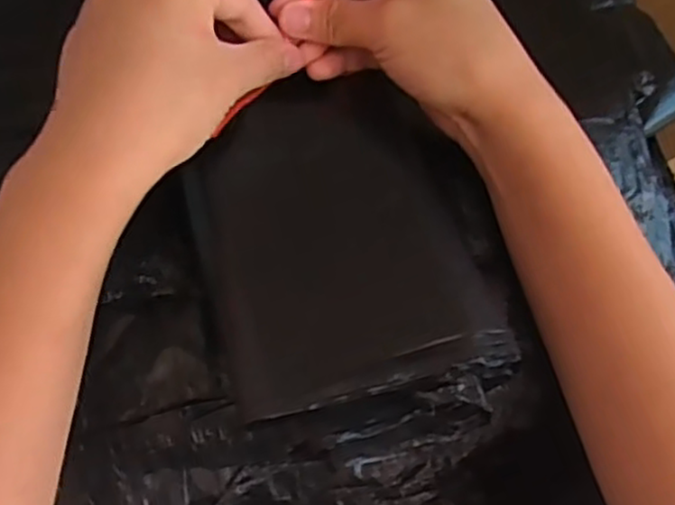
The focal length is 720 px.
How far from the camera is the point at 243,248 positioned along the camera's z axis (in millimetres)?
262

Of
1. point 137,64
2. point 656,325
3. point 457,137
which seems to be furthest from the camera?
point 457,137

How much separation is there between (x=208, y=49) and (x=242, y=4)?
0.036 m

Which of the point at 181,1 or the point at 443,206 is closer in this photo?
the point at 181,1

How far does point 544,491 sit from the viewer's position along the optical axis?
0.331 m

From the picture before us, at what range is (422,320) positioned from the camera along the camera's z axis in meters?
0.247

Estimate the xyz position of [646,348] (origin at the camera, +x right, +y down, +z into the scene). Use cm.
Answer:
(11.5, 3.6, 26.7)

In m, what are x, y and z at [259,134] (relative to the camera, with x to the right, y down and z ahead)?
(-0.031, -0.047, 0.286)

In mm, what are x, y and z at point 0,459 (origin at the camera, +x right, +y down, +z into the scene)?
(-103, 63, 219)

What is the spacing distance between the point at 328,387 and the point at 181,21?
0.440 feet

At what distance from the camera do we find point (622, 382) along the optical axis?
0.271 m

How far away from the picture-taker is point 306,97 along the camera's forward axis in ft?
0.999

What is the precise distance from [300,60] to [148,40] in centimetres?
8.5

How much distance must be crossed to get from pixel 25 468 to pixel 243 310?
8.5 cm

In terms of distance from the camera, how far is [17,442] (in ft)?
0.728

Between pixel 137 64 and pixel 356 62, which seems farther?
pixel 356 62

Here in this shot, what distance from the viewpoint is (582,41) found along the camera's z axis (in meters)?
0.362

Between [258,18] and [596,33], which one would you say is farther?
[596,33]

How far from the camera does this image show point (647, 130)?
0.351 meters

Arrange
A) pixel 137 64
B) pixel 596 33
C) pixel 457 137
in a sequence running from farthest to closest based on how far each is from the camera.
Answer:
pixel 596 33 → pixel 457 137 → pixel 137 64

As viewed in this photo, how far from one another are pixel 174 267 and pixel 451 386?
4.62 inches

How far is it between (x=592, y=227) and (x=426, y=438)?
0.100 m

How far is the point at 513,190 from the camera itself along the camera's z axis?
28.2 cm
